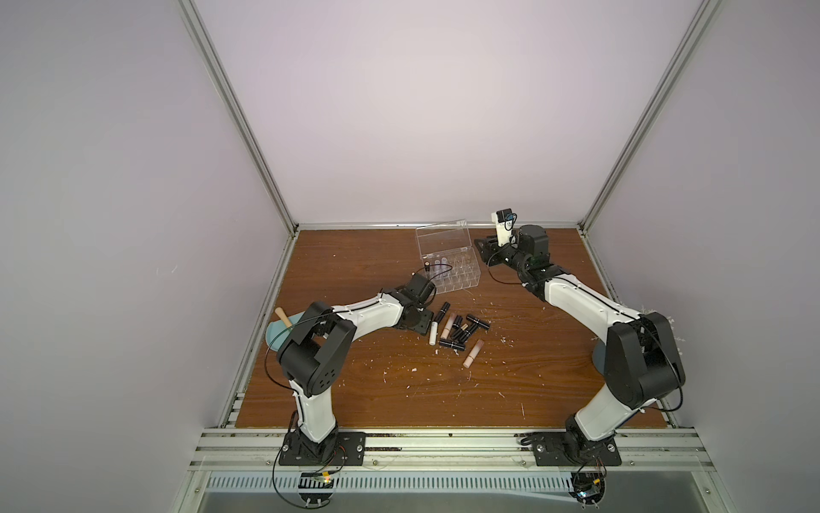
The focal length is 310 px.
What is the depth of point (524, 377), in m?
0.864
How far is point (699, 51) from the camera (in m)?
0.764
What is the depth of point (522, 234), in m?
0.698
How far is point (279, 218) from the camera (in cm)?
121.1
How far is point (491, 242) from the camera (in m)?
0.794
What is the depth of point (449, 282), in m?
1.057
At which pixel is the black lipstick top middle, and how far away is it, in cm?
(446, 306), 98.7 cm
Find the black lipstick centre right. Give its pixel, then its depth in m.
(462, 339), 0.917 m
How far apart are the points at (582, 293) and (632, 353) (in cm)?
14.0
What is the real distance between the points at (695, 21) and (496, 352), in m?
0.964
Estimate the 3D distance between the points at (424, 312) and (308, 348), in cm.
40.9
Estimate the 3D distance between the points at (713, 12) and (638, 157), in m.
0.368
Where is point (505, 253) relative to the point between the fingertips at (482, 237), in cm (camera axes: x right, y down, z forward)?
3.5, 4.6, -11.6
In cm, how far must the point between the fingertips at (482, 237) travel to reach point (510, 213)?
13.9
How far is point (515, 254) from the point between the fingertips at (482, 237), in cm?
15.3
